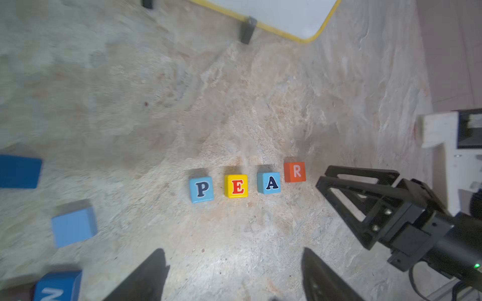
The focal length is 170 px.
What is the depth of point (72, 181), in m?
0.180
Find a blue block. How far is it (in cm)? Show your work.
Pixel: (74, 226)
Edge pixels: (70, 212), (78, 241)
Size in the image = √((78 - 70)² + (241 - 212)²) = 30 px
Real size ≈ 2.8 cm
Distance from the camera = focal length · real size / size in the image = 170 · 2.8 / 30 = 15.9 cm
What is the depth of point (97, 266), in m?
0.183
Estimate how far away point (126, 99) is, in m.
0.201
